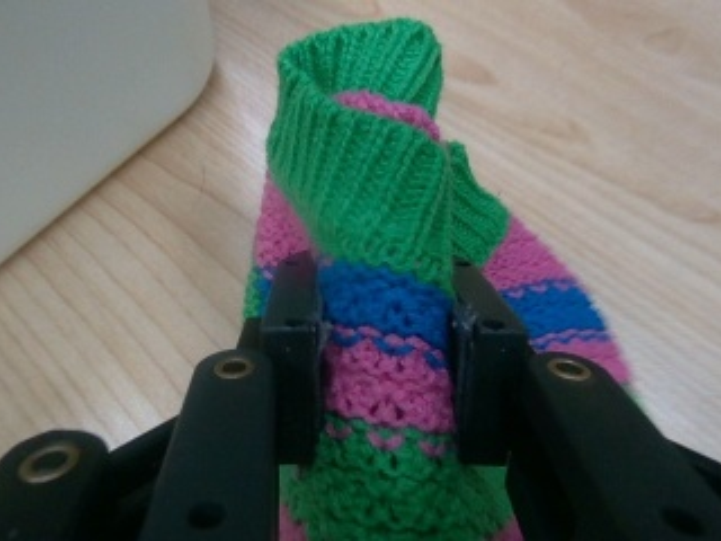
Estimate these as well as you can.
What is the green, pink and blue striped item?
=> It looks like a knitted sock.
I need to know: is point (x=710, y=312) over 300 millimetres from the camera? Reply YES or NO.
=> NO.
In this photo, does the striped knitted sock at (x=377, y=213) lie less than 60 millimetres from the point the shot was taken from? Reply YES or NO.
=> NO.
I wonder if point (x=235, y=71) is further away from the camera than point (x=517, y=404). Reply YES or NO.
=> YES.
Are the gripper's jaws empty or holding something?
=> The jaws are closed around a piece of fabric and holding it.
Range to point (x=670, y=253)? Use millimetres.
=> Point (x=670, y=253) sits about 155 millimetres away.
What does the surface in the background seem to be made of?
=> It seems to be made of light wood or a wood-look material.
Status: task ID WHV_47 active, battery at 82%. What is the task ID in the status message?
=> WHV_47
